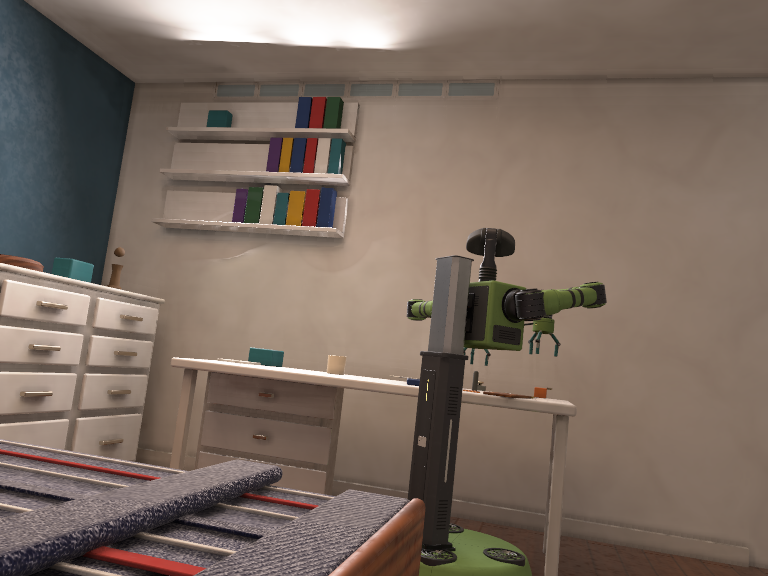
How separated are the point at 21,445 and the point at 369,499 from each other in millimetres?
919

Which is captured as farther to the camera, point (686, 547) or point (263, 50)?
point (263, 50)

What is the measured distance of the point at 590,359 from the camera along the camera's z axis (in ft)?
11.625

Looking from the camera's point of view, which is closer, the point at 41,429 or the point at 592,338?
the point at 41,429

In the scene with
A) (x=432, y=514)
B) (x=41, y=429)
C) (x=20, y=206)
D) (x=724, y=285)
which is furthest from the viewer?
(x=20, y=206)

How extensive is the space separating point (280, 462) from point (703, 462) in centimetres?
224.6

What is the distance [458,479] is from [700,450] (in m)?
1.324

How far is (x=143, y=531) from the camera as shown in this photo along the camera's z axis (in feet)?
3.220

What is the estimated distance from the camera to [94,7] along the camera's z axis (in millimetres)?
3603

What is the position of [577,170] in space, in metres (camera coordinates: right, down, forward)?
(1.162, -0.705, 3.720)

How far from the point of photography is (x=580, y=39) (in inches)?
132.68

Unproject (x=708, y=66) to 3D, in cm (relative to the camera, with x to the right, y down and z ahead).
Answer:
(183.1, -125.0, 349.7)

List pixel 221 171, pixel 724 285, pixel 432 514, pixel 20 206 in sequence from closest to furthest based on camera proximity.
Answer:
pixel 432 514 < pixel 724 285 < pixel 20 206 < pixel 221 171

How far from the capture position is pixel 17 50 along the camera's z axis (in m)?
3.595

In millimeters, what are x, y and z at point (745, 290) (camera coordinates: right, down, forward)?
(1984, 14, 3401)

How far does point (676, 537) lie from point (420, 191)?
242.8cm

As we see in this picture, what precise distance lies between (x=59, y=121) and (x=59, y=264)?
106.2 centimetres

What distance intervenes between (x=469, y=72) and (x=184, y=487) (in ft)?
10.958

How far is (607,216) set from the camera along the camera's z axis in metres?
3.638

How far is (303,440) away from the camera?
3.073 metres

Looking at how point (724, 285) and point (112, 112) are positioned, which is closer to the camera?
point (724, 285)

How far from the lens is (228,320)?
13.557ft

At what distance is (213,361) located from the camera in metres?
3.034
